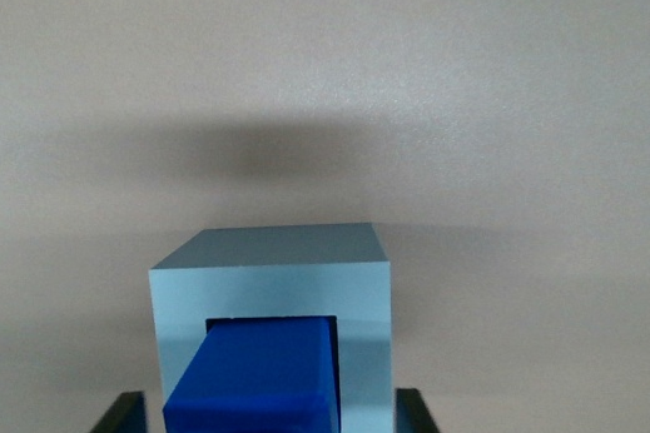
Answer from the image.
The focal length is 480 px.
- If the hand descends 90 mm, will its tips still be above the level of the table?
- yes
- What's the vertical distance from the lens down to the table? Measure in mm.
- 255 mm
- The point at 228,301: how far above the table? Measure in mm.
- 79 mm
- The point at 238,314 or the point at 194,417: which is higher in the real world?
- the point at 194,417
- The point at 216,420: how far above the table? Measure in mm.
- 137 mm
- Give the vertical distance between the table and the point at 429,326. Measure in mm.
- 0 mm
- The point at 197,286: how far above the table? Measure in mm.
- 79 mm
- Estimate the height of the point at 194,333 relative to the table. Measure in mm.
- 78 mm
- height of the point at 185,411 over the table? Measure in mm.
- 136 mm
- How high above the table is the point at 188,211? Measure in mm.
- 0 mm
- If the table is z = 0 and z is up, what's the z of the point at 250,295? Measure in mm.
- 79 mm
